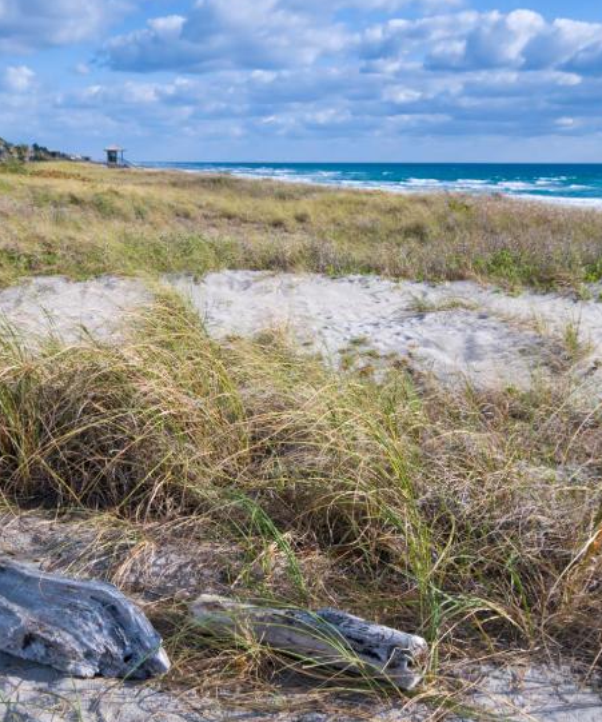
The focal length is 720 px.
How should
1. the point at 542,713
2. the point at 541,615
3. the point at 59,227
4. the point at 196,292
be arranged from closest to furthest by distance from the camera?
the point at 542,713 → the point at 541,615 → the point at 196,292 → the point at 59,227

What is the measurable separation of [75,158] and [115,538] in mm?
52414

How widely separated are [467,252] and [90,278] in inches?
182

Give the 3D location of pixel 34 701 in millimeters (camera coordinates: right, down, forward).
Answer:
(-750, 956, 2013)

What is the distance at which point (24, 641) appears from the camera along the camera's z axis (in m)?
2.16

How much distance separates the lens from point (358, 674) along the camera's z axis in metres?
2.13

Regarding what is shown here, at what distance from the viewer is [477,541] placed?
2.68 metres

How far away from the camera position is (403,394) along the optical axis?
4438mm

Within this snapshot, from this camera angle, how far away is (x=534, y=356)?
5365 millimetres

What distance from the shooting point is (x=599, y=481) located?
3305 millimetres

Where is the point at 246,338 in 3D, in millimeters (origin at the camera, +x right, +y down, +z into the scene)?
(-387, -161, 5076)

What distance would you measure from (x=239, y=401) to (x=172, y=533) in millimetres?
812

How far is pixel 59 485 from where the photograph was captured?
124 inches

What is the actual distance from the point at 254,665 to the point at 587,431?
93.9 inches

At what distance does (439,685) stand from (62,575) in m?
1.28

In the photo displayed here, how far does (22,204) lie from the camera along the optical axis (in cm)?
1330

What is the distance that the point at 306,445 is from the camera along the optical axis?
320 centimetres

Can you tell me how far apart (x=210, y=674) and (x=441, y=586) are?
85cm

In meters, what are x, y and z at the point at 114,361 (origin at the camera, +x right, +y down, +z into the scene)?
(-0.91, 0.00, 3.50)

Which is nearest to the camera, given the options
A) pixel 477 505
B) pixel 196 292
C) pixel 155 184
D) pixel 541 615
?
pixel 541 615

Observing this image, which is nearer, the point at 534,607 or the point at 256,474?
the point at 534,607
